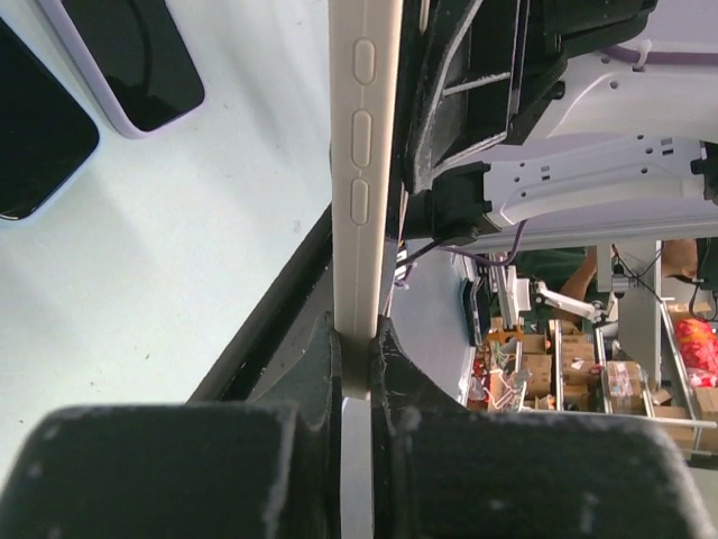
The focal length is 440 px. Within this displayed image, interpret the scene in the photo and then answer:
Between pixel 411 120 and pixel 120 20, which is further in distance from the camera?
pixel 120 20

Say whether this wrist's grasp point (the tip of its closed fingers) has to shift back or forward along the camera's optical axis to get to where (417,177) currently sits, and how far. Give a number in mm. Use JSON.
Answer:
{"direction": "back", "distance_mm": 20}

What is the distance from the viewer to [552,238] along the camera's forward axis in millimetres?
850

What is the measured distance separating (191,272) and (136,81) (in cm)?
11.7

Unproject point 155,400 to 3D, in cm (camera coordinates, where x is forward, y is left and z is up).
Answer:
(25.9, 12.4, -7.6)

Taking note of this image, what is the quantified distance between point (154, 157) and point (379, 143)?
0.232m

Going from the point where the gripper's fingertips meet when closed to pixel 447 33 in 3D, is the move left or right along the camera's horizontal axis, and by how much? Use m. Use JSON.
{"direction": "right", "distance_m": 0.028}

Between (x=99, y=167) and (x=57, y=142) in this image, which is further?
(x=99, y=167)

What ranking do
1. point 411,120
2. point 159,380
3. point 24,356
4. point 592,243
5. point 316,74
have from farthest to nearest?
point 592,243 > point 316,74 > point 159,380 > point 24,356 > point 411,120

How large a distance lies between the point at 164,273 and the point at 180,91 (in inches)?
4.55

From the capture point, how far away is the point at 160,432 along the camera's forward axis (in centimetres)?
3.3

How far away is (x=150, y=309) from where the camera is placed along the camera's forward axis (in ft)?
0.851

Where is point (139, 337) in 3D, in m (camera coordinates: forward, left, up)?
(0.252, 0.129, -0.037)

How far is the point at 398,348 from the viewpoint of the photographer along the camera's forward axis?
111 mm

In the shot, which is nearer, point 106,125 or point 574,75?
point 106,125

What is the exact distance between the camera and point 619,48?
0.945 ft

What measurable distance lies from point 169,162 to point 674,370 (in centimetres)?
458.2

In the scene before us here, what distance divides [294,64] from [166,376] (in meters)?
0.308

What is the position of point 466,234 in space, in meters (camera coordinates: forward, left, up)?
(0.510, -0.120, 0.045)

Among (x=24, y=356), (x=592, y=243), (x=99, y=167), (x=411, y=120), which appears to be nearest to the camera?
(x=411, y=120)

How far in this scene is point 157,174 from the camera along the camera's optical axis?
0.269 meters

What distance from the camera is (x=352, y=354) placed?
0.106 m

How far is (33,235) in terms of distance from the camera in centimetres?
20.3

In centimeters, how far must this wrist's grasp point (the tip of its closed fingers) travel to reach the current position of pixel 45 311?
16.0

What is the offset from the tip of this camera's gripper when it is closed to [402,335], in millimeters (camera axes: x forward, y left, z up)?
(471, -57, -70)

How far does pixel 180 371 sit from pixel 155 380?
0.019m

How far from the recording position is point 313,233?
438mm
